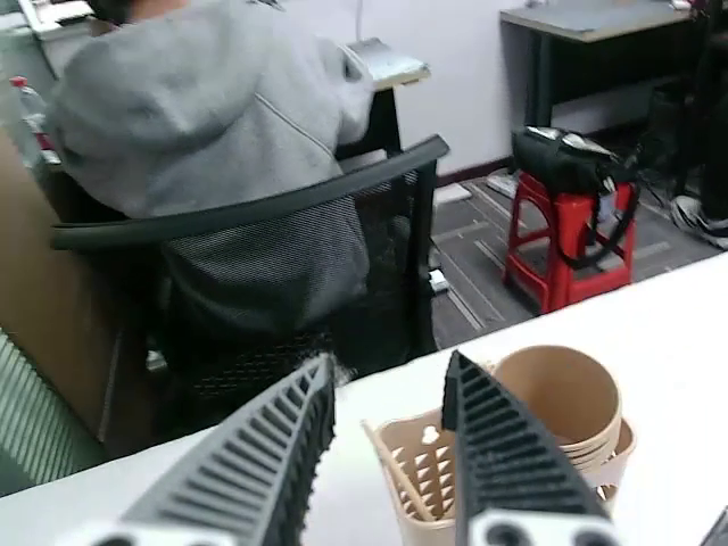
Estimate the camera's range to the basket at (x=438, y=479).

About 0.36 m.

Estimate the camera's range to the surface at (x=696, y=214).

About 1.99 m.

Estimate the camera's range to the surface at (x=689, y=32).

About 2.01 m.

Estimate the camera's range to the surface at (x=502, y=236).

About 2.09 m.

